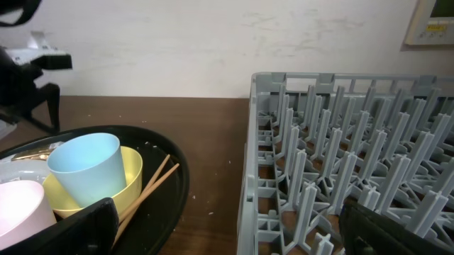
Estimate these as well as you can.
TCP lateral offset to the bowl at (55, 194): left 20.6 cm
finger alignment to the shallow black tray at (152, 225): left 9.0 cm / down 15.4 cm
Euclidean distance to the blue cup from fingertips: 20.7 cm
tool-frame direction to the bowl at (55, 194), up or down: down
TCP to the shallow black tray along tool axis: 13.1 cm
